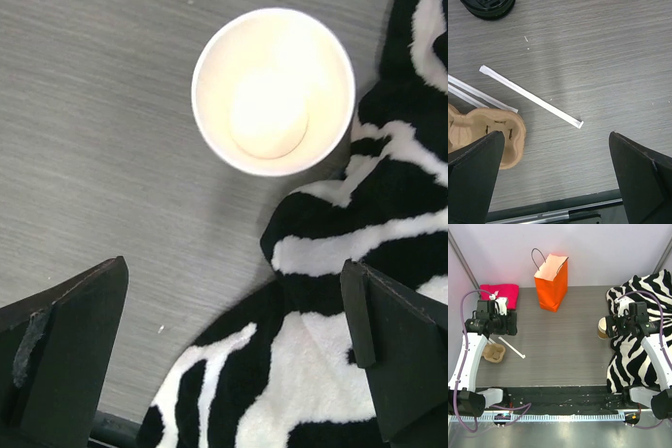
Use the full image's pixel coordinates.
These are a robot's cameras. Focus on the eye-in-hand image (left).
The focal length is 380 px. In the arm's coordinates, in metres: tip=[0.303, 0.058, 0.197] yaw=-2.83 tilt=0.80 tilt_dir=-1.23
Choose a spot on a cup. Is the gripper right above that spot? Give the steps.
Cup: at (275, 92)
Where the gripper would land: (244, 228)
Error right in the picture ≈ 0.022 m
Error up in the picture ≈ 0.107 m
Picture right, in the arm's axes = (cos(yaw), sin(yaw)) = (cos(-2.83), sin(-2.83)) = (-0.952, -0.307)
Picture up, in the arm's axes = (-sin(yaw), cos(yaw)) = (0.307, -0.952)
Move = error right × picture right + error up × picture up = 0.022 × (-0.952, -0.307) + 0.107 × (0.307, -0.952) = (0.012, -0.109) m
Target = tip + move = (0.303, 0.058) + (0.012, -0.109) = (0.315, -0.051) m
Length of the move = √(0.012² + (-0.109)²) = 0.110 m
Lined up (within 0.02 m)? 0.110 ≥ 0.02, so no
